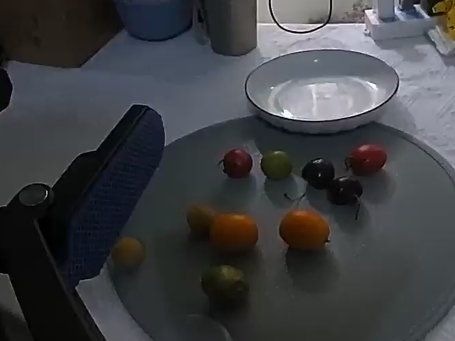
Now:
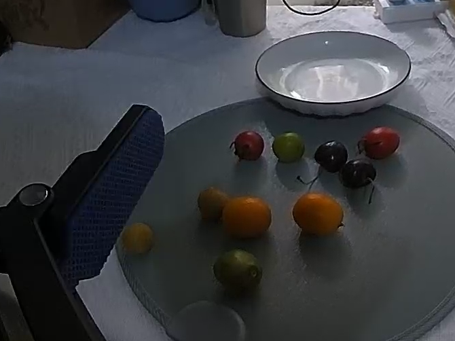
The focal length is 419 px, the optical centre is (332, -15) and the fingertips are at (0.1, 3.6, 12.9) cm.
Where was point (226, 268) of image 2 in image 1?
[213, 282]
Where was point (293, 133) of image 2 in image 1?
[280, 151]
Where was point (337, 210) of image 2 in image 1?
[322, 227]
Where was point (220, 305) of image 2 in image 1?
[207, 318]
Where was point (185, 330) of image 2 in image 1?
out of view
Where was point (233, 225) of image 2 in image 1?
[221, 241]
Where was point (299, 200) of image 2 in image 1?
[286, 216]
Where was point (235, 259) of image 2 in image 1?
[222, 274]
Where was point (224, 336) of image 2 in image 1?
out of view
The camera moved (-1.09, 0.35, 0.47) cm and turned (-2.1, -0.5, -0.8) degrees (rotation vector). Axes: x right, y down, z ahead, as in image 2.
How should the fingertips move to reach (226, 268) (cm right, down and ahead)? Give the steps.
Same point in image 1: (213, 282)
Lens distortion: too large to triangulate
Depth: about 22.2 cm
Right of the camera: about -6.9 cm
Down from the camera: about 18.5 cm
From the fingertips = (right, down, depth) - fingertips = (-6.9, 18.5, 22.2) - (0.1, 3.6, 12.9) = (-7.0, 14.9, 9.3) cm
Is that point where the fingertips would close? no
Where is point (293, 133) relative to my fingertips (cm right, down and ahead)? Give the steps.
Same point in image 1: (280, 151)
Lens distortion: too large to triangulate
Depth: about 36.2 cm
Right of the camera: about -3.5 cm
Down from the camera: about 13.4 cm
From the fingertips = (right, down, depth) - fingertips = (-3.5, 13.4, 36.2) - (0.1, 3.6, 12.9) = (-3.6, 9.8, 23.3) cm
Is that point where the fingertips would close? no
